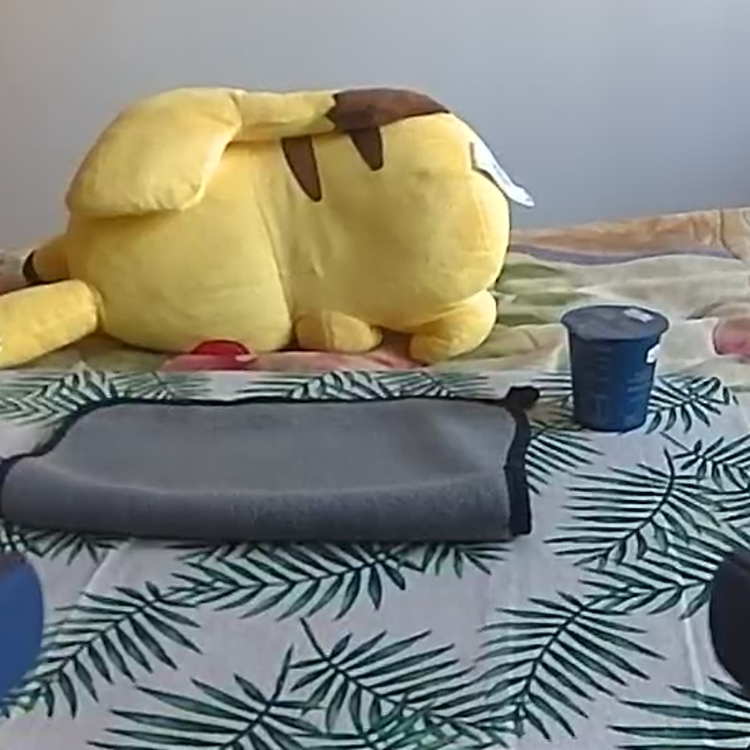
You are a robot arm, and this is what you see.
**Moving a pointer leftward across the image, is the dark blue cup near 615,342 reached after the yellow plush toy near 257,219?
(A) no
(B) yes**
A

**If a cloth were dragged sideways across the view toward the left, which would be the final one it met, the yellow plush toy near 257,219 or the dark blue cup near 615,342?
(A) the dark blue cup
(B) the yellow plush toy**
B

